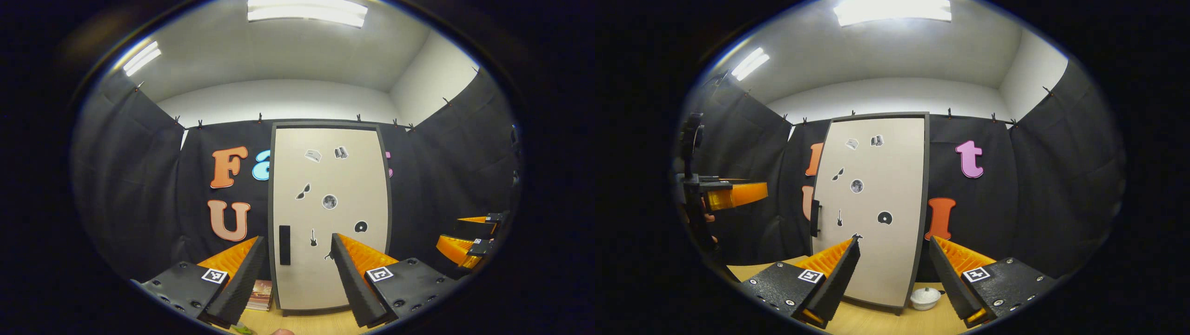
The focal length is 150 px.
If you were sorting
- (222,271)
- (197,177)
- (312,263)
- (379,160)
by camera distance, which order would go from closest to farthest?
(222,271)
(312,263)
(379,160)
(197,177)

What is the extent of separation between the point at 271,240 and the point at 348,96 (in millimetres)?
2063

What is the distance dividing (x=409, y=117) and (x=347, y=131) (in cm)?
180.6

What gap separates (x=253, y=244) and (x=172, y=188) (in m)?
1.06

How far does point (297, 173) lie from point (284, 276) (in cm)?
37.4

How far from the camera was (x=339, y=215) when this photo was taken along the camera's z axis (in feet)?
1.28

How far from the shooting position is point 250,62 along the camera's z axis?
1.42 meters

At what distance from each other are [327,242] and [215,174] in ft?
2.80

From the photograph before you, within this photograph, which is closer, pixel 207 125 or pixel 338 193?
pixel 338 193

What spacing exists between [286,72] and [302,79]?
26.4cm

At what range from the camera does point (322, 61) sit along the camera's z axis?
141.8cm

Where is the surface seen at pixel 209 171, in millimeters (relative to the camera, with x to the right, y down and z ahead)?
(-615, 25, 910)

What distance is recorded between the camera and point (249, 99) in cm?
165.9

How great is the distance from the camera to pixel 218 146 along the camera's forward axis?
98.3cm

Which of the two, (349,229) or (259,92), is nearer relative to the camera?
(349,229)

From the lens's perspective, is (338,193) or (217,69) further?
(217,69)

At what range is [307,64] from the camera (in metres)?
1.51

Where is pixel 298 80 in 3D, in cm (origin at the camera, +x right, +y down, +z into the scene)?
(2.0, -140.2, 176.7)

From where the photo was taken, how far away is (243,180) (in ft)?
2.90

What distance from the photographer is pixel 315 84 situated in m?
1.76

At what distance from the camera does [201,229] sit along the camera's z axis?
0.79 m

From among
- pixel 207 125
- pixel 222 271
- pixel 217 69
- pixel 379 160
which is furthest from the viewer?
pixel 217 69

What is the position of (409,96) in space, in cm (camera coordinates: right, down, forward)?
(153.8, -113.8, 135.6)
